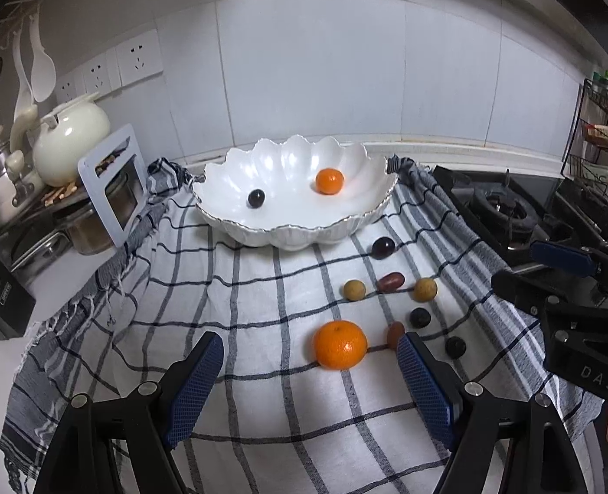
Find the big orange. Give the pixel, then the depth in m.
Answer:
[339,344], 0.204 m

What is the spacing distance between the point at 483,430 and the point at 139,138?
59.7cm

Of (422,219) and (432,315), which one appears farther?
(422,219)

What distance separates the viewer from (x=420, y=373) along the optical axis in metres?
0.08

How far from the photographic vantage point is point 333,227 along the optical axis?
0.897 ft

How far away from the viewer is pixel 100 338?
242mm

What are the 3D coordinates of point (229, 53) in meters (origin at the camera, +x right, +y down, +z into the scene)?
(-0.130, -0.337, 0.361)

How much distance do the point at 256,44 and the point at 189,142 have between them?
0.23m

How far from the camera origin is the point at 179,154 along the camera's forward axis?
47.1 cm

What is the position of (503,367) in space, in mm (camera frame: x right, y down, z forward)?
(195, 114, 186)

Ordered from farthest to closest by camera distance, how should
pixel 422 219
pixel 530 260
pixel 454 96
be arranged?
1. pixel 454 96
2. pixel 422 219
3. pixel 530 260

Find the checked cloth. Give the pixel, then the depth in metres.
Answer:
(248, 359), 0.230 metres

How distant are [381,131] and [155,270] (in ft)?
1.59

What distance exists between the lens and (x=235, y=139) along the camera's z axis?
476mm

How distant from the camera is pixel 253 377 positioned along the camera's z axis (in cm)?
21.7

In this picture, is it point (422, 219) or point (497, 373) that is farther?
point (422, 219)

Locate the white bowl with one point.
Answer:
[234,221]

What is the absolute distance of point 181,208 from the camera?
43.9 cm

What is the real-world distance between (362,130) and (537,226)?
0.38 metres

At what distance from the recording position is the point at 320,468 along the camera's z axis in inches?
6.03
